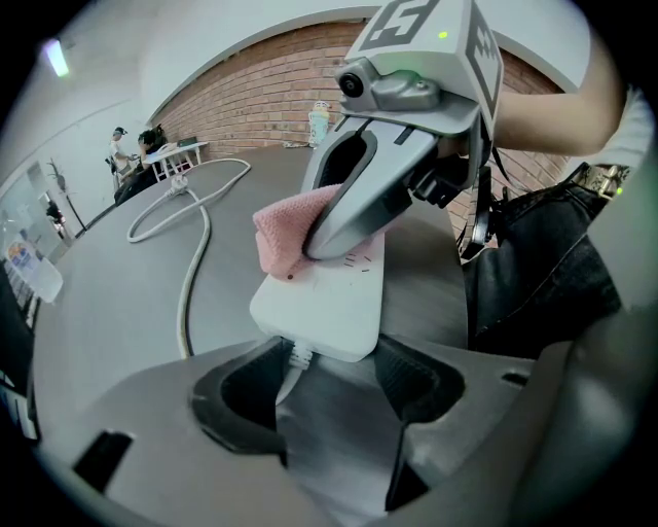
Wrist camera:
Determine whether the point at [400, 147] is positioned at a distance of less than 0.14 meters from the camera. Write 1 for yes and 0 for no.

1

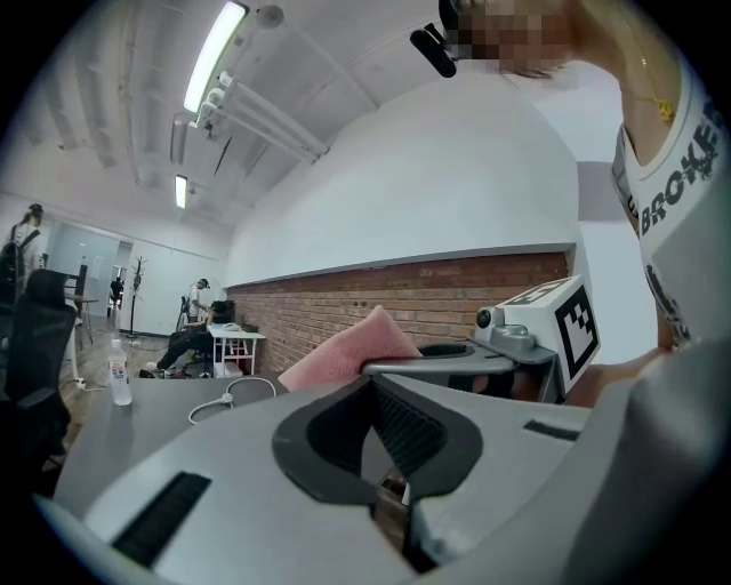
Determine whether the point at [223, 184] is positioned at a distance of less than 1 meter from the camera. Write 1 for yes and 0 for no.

0

